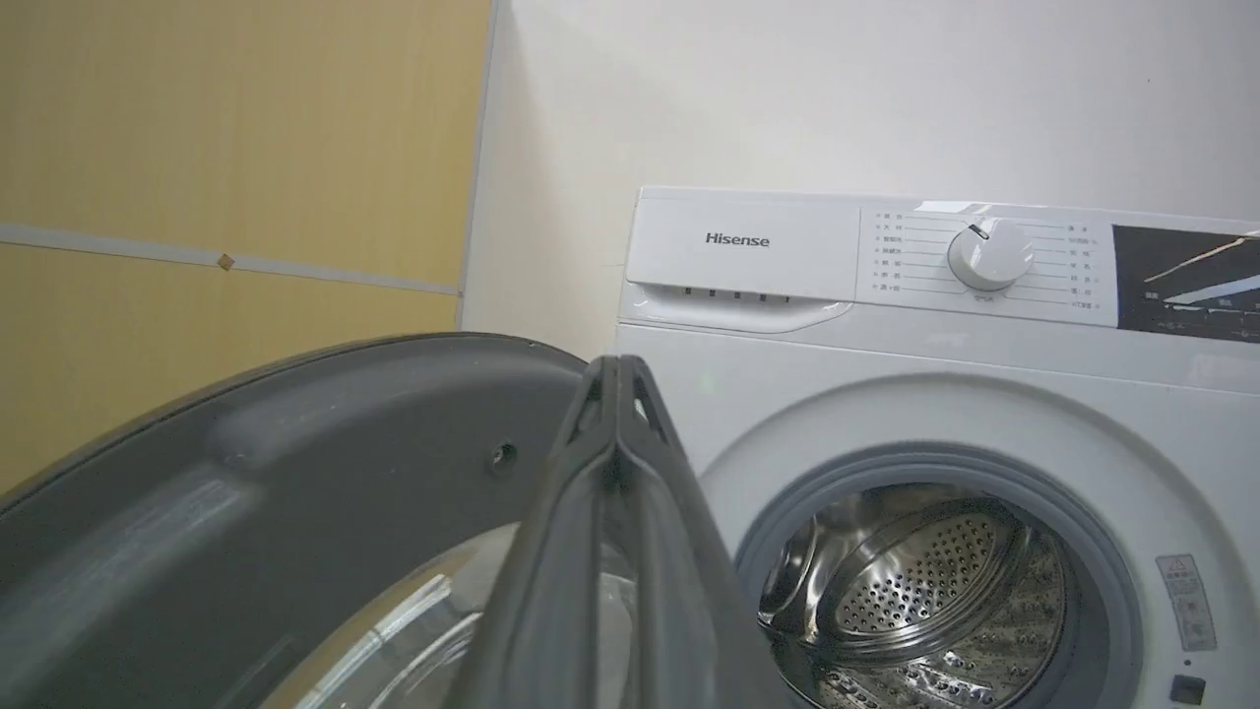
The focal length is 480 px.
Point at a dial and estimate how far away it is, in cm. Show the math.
Location: (988, 254)
Edge pixels: (959, 280), (1021, 229)
Span in the image = √((1021 − 959)² + (280 − 229)²) = 80 px
Real span ≈ 6.3 cm
Depth = focal length × real span / span in the image = 480 × 6.3 / 80 = 37.8 cm
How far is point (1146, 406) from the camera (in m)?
0.35
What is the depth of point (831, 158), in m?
0.90
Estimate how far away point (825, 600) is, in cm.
78.6
